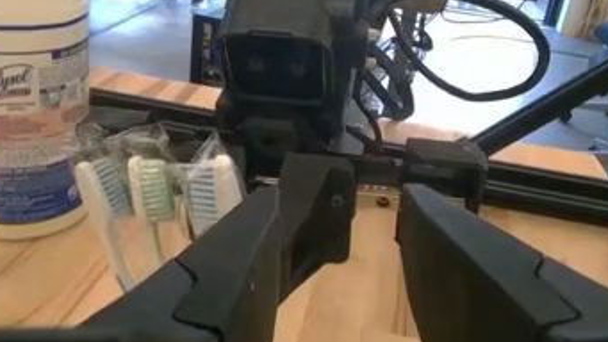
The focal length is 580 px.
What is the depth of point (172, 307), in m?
0.06
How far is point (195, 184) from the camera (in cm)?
21.0
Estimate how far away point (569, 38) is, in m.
4.51
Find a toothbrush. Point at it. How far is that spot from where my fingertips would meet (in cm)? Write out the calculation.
Where the fingertips would meet: pixel (346, 208), depth ≈ 11.0 cm
Toothbrush: pixel (211, 180), depth ≈ 20.8 cm
Ahead = object depth − fingertip depth = 20.8 − 11.0 = 9.8 cm
Right of the fingertips ≈ -3.9 cm
Down from the fingertips ≈ 0.7 cm
Straight-line distance = √(ahead² + right² + down²) = √(9.8² + (-3.9)² + 0.7²) = 10.6 cm
